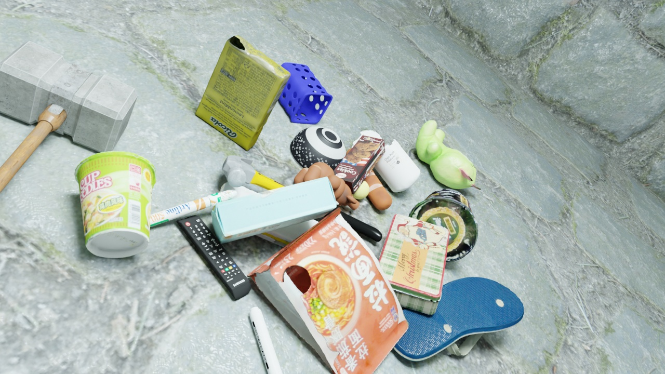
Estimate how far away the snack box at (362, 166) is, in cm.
96.6
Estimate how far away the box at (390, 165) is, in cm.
107.1
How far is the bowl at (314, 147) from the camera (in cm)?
97.8
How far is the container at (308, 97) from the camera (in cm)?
107.2
